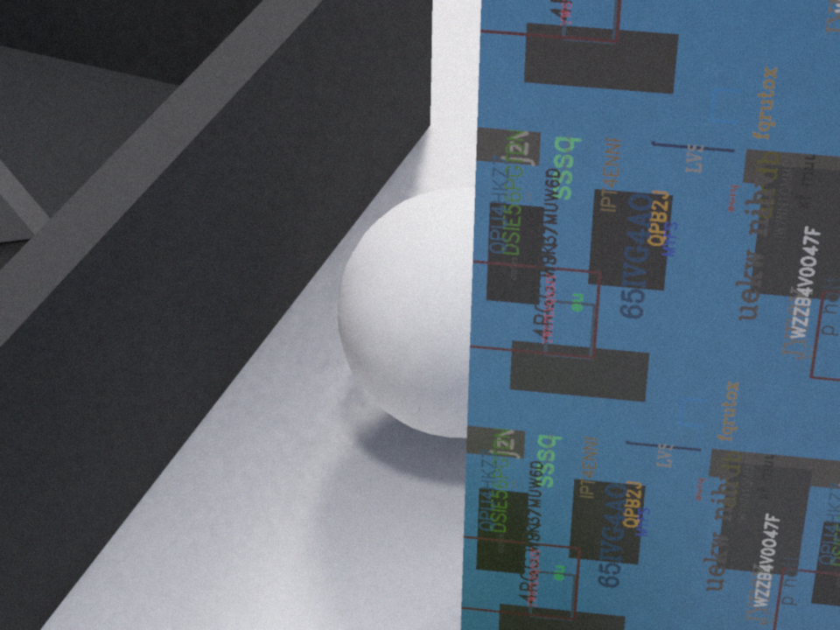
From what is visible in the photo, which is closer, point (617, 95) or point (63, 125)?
point (617, 95)

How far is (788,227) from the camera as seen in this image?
0.34 m

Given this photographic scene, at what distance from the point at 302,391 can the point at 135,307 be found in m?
0.07

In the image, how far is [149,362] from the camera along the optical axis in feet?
1.60

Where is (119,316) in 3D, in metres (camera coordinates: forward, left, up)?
(0.468, 0.062, 0.000)

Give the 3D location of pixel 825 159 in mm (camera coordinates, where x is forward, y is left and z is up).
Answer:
(333, -60, 23)

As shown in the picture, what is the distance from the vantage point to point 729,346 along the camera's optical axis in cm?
35.5

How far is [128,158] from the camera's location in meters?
0.48

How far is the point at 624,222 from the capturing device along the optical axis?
34.4cm

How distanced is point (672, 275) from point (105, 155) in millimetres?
294

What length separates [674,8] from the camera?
1.054ft

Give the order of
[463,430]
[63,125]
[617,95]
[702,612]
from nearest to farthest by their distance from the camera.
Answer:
[617,95], [702,612], [463,430], [63,125]

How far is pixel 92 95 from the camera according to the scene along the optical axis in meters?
0.64

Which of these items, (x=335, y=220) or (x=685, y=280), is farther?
(x=335, y=220)

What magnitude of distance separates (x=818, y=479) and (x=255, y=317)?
204 millimetres

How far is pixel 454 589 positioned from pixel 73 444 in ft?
0.28

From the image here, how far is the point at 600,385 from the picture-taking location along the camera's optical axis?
14.28 inches

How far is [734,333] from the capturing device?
353 millimetres

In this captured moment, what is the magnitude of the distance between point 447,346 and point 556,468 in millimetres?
113

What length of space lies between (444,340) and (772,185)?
15.8cm

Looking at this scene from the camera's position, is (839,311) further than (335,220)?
No

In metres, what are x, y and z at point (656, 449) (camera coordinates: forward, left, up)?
(0.369, -0.039, -0.022)

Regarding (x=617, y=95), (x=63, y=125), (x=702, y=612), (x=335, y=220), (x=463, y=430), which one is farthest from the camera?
(x=63, y=125)
